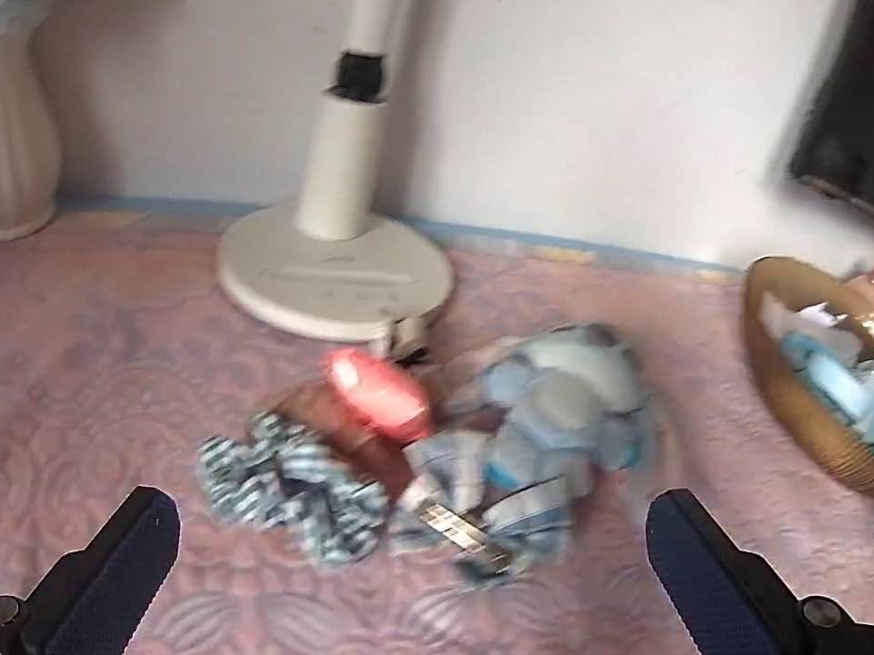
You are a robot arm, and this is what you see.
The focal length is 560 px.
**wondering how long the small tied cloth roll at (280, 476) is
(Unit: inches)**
3.2 inches

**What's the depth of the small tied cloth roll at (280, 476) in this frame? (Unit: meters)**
0.221 meters

